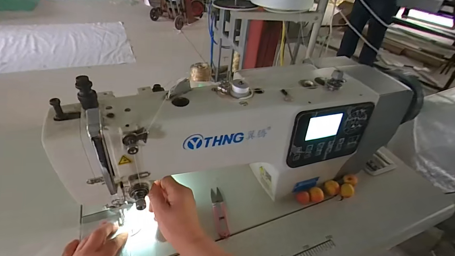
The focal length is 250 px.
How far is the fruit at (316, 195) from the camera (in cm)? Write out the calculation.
Endpoints: (316, 186), (316, 202)
True size ≈ 3.2 cm
Size in pixels = 202 - 186 = 16 px
Depth = focal length * true size / size in pixels = 250 * 3.2 / 16 = 50.0 cm
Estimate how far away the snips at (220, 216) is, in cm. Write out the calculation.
Endpoints: (216, 187), (225, 238)
True size ≈ 9.6 cm
Size in pixels = sqrt((225 - 216)^2 + (238 - 187)^2) = 52 px
Depth = focal length * true size / size in pixels = 250 * 9.6 / 52 = 46.2 cm
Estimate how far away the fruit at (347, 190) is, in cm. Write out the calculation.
Endpoints: (340, 190), (354, 190)
True size ≈ 3.0 cm
Size in pixels = 354 - 340 = 14 px
Depth = focal length * true size / size in pixels = 250 * 3.0 / 14 = 53.6 cm
